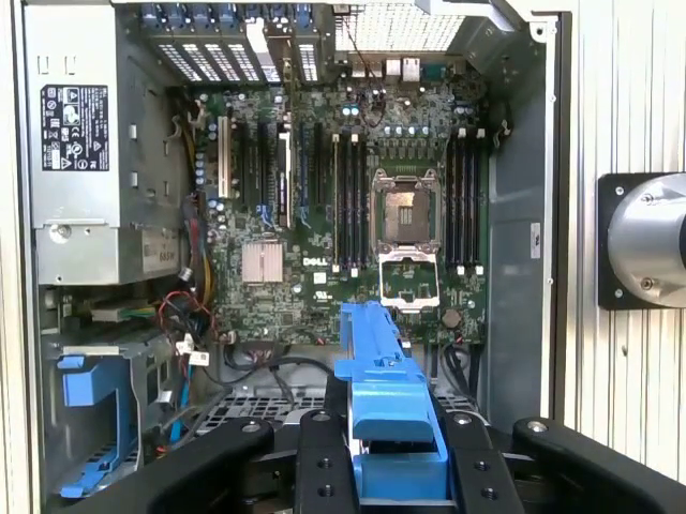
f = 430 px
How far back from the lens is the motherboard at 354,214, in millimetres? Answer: 472 millimetres
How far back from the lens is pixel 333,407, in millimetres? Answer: 126 millimetres
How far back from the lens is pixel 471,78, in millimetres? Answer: 466 millimetres
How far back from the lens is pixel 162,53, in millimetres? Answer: 383 millimetres
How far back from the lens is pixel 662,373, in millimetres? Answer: 517 millimetres
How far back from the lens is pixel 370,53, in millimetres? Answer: 426 millimetres
